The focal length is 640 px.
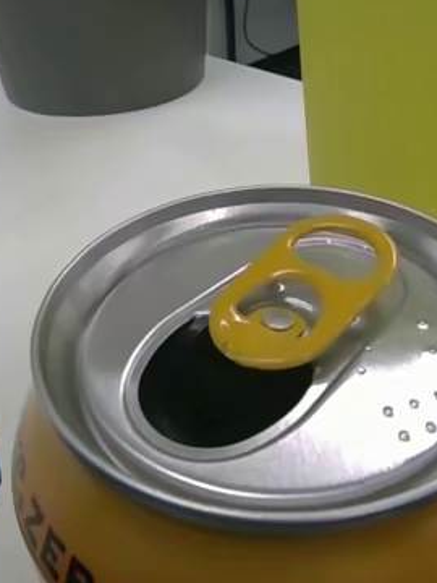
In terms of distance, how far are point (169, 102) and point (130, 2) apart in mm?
80

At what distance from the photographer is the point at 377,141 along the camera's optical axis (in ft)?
0.753

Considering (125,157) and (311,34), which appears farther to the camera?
(125,157)

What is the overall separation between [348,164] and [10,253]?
0.567 ft

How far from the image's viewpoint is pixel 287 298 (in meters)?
0.078

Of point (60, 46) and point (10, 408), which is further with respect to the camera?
point (60, 46)

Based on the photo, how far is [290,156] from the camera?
15.32 inches

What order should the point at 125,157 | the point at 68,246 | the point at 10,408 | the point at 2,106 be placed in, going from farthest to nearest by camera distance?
the point at 2,106
the point at 125,157
the point at 68,246
the point at 10,408

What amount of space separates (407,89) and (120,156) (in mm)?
232

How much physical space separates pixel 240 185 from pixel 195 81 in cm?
15.7

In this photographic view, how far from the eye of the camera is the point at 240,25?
229.3 centimetres

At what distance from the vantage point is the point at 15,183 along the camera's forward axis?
38.0cm

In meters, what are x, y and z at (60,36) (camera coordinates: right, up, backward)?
(-0.106, 0.171, -0.419)

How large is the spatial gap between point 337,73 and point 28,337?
0.162 meters

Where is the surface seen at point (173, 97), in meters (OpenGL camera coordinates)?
(-0.033, 0.145, -0.472)

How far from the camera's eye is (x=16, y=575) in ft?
0.599

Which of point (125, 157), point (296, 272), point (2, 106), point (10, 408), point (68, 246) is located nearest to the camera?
point (296, 272)

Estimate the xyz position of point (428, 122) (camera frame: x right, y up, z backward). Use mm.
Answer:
(70, 57, -210)

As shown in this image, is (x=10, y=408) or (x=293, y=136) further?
(x=293, y=136)

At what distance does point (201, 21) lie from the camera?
465 mm

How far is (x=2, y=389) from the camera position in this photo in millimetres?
243

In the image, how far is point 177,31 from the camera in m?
0.444

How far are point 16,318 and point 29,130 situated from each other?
215 millimetres
